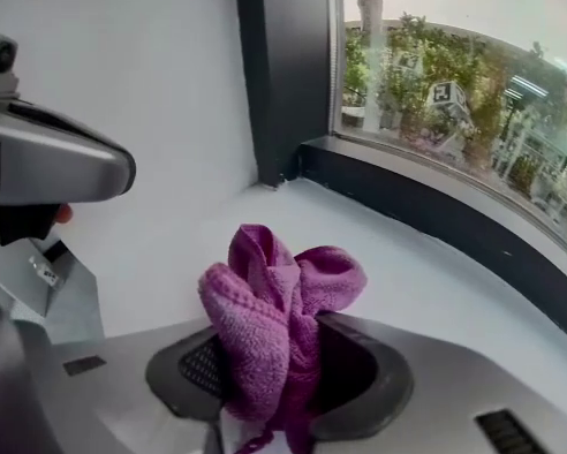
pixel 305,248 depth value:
173 mm
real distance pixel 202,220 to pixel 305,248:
132 mm
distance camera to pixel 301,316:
81 mm
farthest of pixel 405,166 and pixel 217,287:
Pixel 405,166
